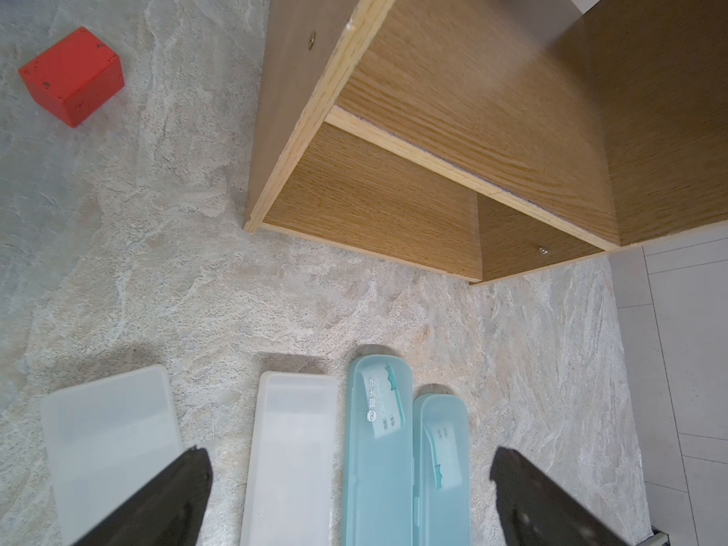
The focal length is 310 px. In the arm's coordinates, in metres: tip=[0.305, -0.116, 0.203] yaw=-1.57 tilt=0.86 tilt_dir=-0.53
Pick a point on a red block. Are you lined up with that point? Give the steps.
Red block: pixel (72, 76)
Spot straight below the gripper: (236, 401)
Error right in the image ≈ -0.134 m
Error up in the image ≈ 0.213 m
Image right, in the arm's axes = (cos(yaw), sin(yaw)) = (cos(-1.57), sin(-1.57)) = (0.001, -1.000)
Image up, in the arm's axes = (-sin(yaw), cos(yaw)) = (1.000, 0.001)
Move = error right * image right + error up * image up = -0.134 * (0.001, -1.000) + 0.213 * (1.000, 0.001) = (0.213, 0.134) m
Target = tip + move = (0.305, -0.116) + (0.213, 0.134) = (0.518, 0.018) m
Length of the move = sqrt(0.213^2 + 0.134^2) = 0.252 m
Lined up (within 0.02 m)? 0.252 >= 0.02, so no
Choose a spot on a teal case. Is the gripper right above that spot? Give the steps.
Teal case: pixel (378, 453)
Spot straight below the gripper: (236, 401)
Error right in the image ≈ 0.134 m
Error up in the image ≈ -0.051 m
Image right, in the arm's axes = (cos(yaw), sin(yaw)) = (cos(-1.57), sin(-1.57)) = (0.001, -1.000)
Image up, in the arm's axes = (-sin(yaw), cos(yaw)) = (1.000, 0.001)
Move = error right * image right + error up * image up = 0.134 * (0.001, -1.000) + (-0.051) * (1.000, 0.001) = (-0.051, -0.134) m
Target = tip + move = (0.305, -0.116) + (-0.051, -0.134) = (0.254, -0.250) m
Length of the move = sqrt((-0.051)^2 + (-0.134)^2) = 0.143 m
Lined up (within 0.02 m)? 0.143 >= 0.02, so no
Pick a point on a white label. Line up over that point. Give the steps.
White label: pixel (439, 431)
Spot straight below the gripper: (236, 401)
Error right in the image ≈ 0.214 m
Error up in the image ≈ -0.039 m
Image right, in the arm's axes = (cos(yaw), sin(yaw)) = (cos(-1.57), sin(-1.57)) = (0.001, -1.000)
Image up, in the arm's axes = (-sin(yaw), cos(yaw)) = (1.000, 0.001)
Move = error right * image right + error up * image up = 0.214 * (0.001, -1.000) + (-0.039) * (1.000, 0.001) = (-0.039, -0.214) m
Target = tip + move = (0.305, -0.116) + (-0.039, -0.214) = (0.266, -0.330) m
Length of the move = sqrt((-0.039)^2 + (-0.214)^2) = 0.218 m
Lined up before the move (within 0.02 m)? 0.218 >= 0.02, so no
